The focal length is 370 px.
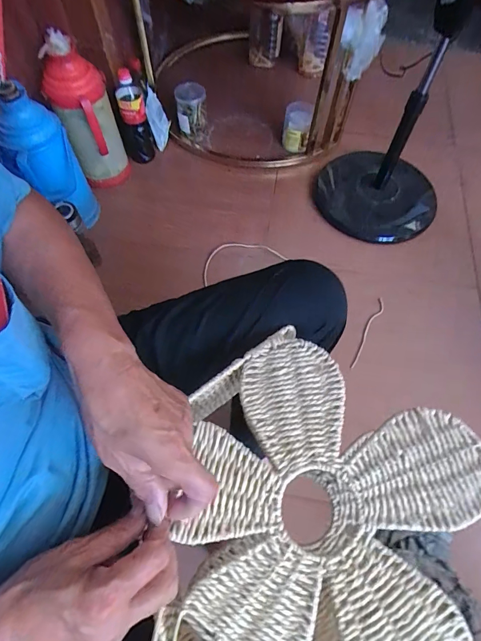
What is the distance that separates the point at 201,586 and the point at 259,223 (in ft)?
2.93

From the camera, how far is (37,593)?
10.46 inches

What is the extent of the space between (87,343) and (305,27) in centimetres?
120.3

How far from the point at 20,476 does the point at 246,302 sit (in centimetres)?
29.0

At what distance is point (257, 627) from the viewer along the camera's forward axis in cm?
31.9

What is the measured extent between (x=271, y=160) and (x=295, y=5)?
1.451 feet

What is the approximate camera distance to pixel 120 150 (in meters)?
1.08

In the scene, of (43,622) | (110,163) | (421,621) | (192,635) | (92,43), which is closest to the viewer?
(43,622)

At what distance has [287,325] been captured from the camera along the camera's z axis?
44.5 cm

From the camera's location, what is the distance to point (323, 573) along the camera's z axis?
1.111 feet

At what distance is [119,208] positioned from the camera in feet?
3.99

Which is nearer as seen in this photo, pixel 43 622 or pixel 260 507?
pixel 43 622

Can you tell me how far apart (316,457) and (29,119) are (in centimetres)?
88.7

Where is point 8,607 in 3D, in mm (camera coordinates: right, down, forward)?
(-163, 201, 263)

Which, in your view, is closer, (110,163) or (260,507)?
(260,507)

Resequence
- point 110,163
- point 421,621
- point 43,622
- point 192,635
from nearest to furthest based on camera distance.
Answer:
point 43,622
point 421,621
point 192,635
point 110,163

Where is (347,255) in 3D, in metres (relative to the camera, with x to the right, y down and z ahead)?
(0.291, -0.179, 1.021)

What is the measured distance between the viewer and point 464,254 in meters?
1.07

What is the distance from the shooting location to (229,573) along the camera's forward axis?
1.100 ft

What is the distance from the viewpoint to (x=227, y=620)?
320mm

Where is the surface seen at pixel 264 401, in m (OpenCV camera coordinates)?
(0.026, 0.088, 0.405)

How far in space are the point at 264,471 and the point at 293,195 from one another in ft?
3.25

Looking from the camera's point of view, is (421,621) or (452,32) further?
(452,32)
